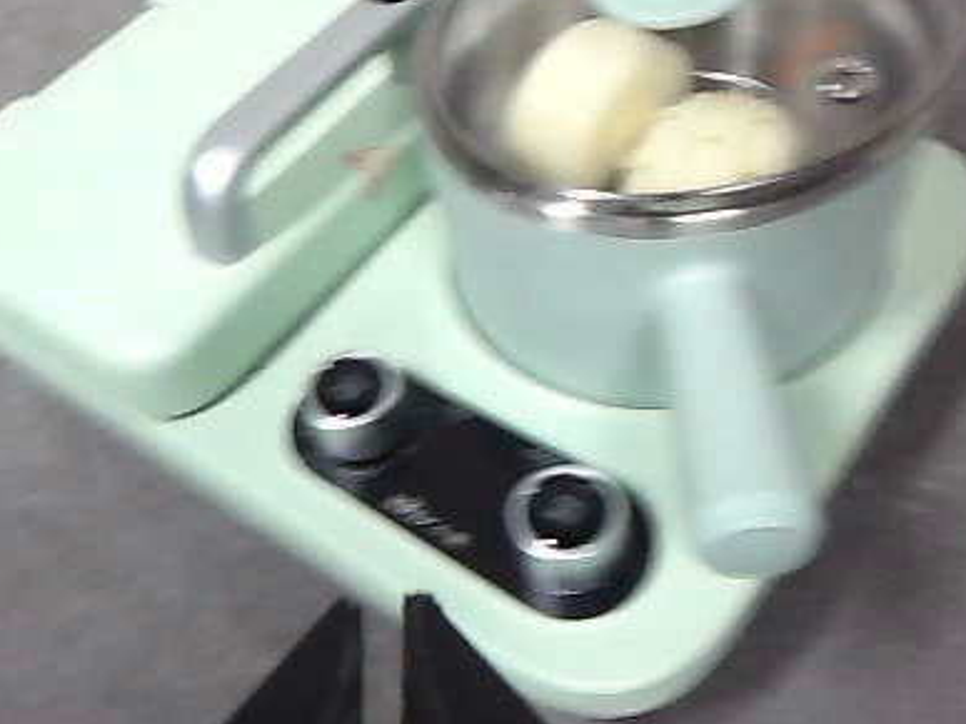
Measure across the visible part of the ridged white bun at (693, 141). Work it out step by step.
Actual span ≈ 4.8 cm
Edge pixels: (637, 145), (799, 135)
Apparent span = √((799 - 637)² + (145 - 135)²) = 162 px
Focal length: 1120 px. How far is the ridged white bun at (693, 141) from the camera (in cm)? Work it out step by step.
Depth = focal length × actual span / apparent span = 1120 × 4.8 / 162 = 33.2 cm
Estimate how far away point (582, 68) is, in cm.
35.9
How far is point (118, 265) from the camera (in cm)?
39.9
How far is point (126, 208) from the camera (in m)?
0.417
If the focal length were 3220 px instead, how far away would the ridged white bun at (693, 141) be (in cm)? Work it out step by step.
Depth = focal length × actual span / apparent span = 3220 × 4.8 / 162 = 95.4 cm
